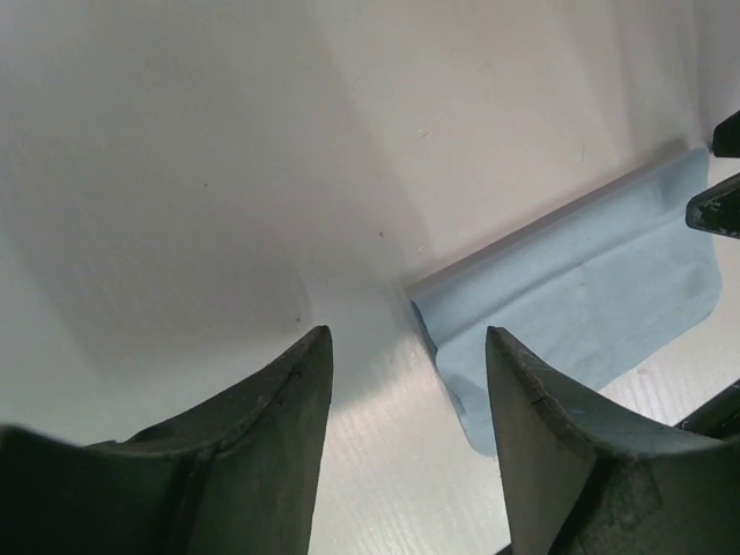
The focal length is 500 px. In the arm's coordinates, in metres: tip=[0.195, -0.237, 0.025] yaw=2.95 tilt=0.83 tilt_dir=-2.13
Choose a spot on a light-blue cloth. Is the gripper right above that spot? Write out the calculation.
Light-blue cloth: at (600, 282)
Going straight down, the gripper lands at: (388, 327)
Offset right in the picture ~ 0.088 m
Offset up in the picture ~ 0.011 m
Picture right, in the arm's axes = (cos(yaw), sin(yaw)) = (cos(2.95), sin(2.95)) = (-0.982, 0.190)
Picture up, in the arm's axes = (-sin(yaw), cos(yaw)) = (-0.190, -0.982)
Move = offset right * picture right + offset up * picture up = 0.088 * (-0.982, 0.190) + 0.011 * (-0.190, -0.982) = (-0.089, 0.006) m
Target = tip + move = (0.195, -0.237) + (-0.089, 0.006) = (0.106, -0.231) m
Distance to move = sqrt((-0.089)**2 + 0.006**2) = 0.089 m
Lined up (within 0.02 m)? 0.089 >= 0.02, so no
